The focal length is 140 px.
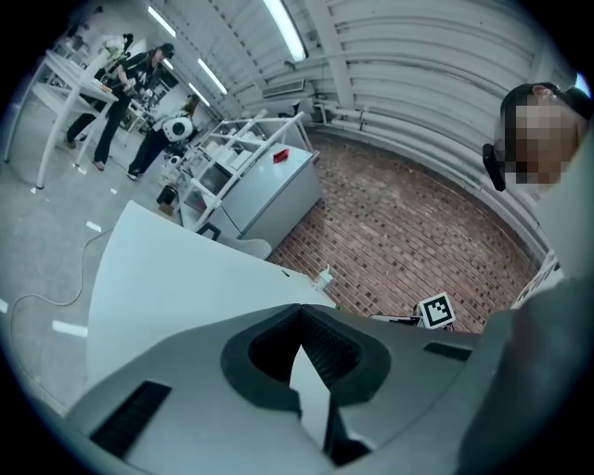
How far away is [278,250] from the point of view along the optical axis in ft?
5.104

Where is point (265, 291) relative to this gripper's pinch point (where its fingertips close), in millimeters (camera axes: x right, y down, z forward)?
(-119, 137, 333)

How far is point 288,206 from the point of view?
4.072ft

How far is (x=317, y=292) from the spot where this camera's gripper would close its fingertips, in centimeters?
92.7

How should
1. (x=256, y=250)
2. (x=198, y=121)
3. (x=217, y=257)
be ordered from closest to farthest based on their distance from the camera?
(x=217, y=257) < (x=256, y=250) < (x=198, y=121)

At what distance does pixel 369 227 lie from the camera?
1.265 meters

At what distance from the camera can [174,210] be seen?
1704 mm

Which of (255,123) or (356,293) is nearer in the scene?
(356,293)

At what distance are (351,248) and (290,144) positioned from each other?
156.0 centimetres

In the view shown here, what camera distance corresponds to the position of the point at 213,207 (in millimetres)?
1257

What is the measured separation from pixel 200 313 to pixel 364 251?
1.276 metres

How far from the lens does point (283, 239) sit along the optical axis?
1577 millimetres

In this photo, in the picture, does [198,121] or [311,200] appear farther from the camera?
[198,121]

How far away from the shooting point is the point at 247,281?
0.408 metres

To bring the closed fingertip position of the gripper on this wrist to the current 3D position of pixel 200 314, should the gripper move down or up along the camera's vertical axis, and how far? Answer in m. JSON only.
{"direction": "down", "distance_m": 0.083}

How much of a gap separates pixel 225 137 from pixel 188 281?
2697 millimetres

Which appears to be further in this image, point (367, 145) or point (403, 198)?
point (367, 145)

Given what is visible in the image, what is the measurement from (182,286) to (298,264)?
1240 millimetres

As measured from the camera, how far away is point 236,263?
448mm

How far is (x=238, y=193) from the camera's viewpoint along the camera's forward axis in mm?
1200

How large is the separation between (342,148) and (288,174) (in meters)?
1.227

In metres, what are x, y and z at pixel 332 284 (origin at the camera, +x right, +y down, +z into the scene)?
(0.307, 0.452, 1.221)

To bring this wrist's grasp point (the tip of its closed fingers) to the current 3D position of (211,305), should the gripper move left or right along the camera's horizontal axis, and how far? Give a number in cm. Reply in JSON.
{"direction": "left", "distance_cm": 17.7}

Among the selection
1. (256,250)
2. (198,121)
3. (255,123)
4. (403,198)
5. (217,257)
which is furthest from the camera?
(198,121)

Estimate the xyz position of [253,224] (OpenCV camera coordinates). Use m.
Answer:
(-0.359, -0.087, 1.081)

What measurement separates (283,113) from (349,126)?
85.8 cm

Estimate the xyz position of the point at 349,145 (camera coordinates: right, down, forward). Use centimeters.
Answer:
(71.1, -127.3, 172.4)
